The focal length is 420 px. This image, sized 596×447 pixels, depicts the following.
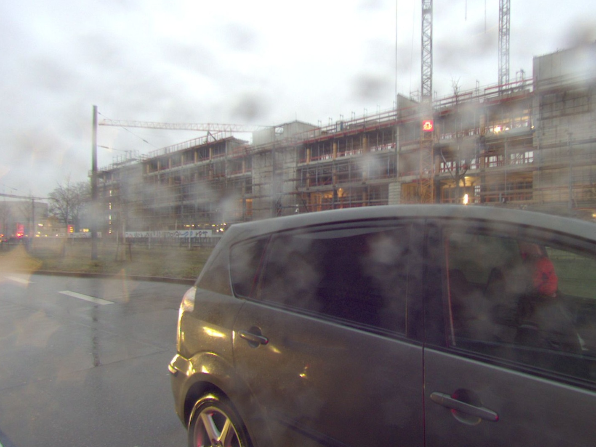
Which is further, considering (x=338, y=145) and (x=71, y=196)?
(x=338, y=145)

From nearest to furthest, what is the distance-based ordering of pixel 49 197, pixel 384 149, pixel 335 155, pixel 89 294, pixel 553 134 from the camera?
1. pixel 89 294
2. pixel 49 197
3. pixel 553 134
4. pixel 384 149
5. pixel 335 155

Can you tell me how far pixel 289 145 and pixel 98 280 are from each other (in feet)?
175

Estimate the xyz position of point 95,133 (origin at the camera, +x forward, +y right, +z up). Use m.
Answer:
(28.49, -13.09, 5.72)

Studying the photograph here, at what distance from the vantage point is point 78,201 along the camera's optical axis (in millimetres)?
32405

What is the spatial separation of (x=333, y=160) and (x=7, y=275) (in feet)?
157

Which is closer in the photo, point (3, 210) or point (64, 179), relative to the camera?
point (64, 179)

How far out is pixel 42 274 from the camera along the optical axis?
52.9ft

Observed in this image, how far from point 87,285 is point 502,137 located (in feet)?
140

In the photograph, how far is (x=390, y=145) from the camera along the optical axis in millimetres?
64771

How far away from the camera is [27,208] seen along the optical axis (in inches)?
1534

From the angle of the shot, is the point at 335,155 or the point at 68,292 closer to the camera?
the point at 68,292

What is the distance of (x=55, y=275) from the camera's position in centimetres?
1562

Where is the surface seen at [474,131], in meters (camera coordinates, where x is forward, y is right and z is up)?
(9.83, 4.25, 2.15)

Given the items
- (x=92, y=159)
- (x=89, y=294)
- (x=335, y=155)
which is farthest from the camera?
(x=335, y=155)

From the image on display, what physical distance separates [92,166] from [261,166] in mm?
45083

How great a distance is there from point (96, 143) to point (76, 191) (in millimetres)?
5360

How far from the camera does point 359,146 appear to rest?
6326cm

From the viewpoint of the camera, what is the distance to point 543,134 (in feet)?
132

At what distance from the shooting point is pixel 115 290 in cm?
1121

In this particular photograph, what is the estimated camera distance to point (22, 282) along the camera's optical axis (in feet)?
45.8

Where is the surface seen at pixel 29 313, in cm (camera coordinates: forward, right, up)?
(830, -504, -166)

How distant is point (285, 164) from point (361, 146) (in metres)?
12.6
